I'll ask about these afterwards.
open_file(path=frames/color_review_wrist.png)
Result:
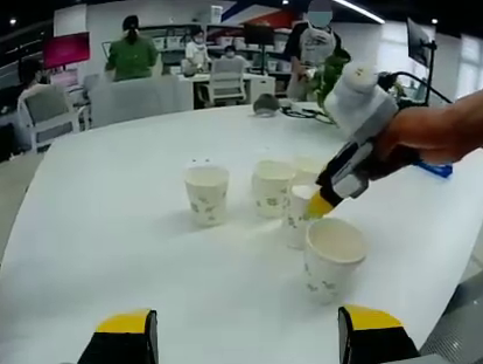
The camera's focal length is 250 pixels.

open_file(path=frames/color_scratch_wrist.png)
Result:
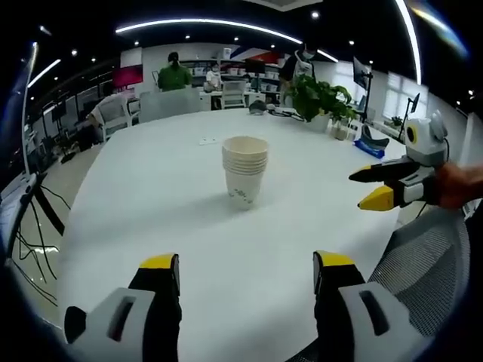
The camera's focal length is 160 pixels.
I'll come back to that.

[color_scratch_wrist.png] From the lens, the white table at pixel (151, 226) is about 24.8 cm away.
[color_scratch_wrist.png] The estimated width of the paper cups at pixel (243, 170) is 6.1 cm.
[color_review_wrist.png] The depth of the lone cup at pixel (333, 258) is 26.3 cm.
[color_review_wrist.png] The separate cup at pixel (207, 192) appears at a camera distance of 37.3 cm.
